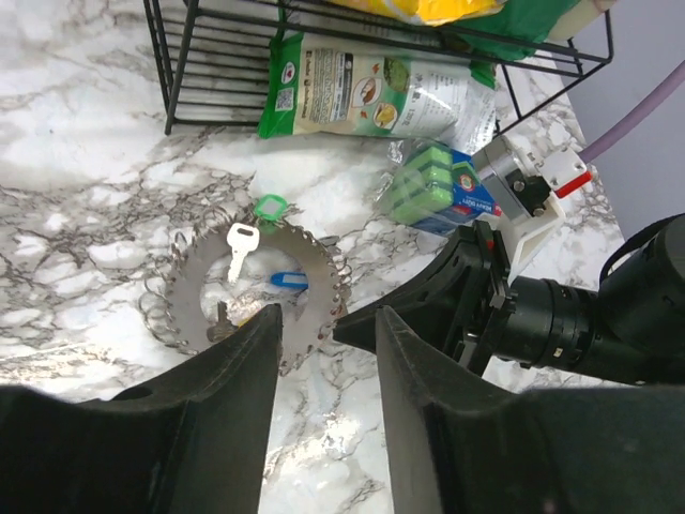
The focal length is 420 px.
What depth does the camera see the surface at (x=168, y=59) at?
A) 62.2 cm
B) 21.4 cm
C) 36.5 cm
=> C
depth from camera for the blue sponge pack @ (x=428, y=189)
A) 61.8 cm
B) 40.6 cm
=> B
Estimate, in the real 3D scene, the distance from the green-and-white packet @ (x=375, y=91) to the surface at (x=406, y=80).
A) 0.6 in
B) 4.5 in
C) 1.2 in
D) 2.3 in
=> C
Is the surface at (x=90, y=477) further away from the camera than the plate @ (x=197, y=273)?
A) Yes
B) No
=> B
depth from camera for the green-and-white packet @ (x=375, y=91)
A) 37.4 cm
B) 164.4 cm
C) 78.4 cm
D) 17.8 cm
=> A
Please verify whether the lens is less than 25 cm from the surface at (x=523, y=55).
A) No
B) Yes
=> A
